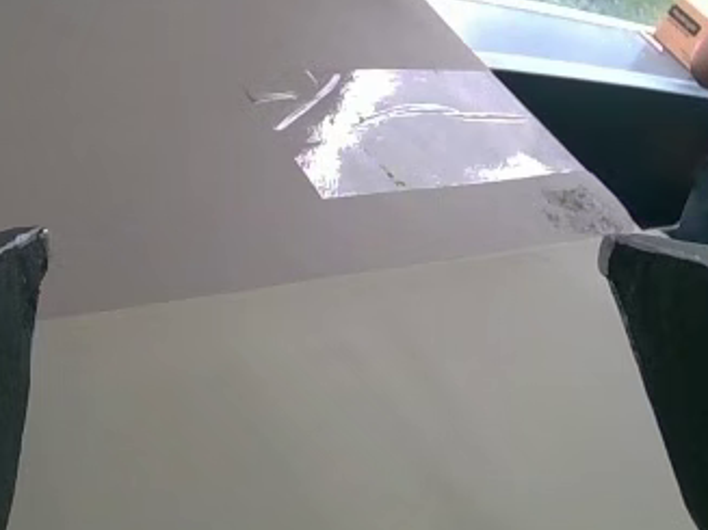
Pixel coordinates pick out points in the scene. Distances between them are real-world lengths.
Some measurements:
distance from point column 224, row 496 to point column 373, row 440	4.1 cm
measured distance point column 667, row 362 to point column 280, row 314	12.7 cm
point column 667, row 362 depth value	9.3 cm
dist point column 280, row 104 to point column 295, row 494	15.1 cm
camera depth of point column 280, row 314	21.0 cm
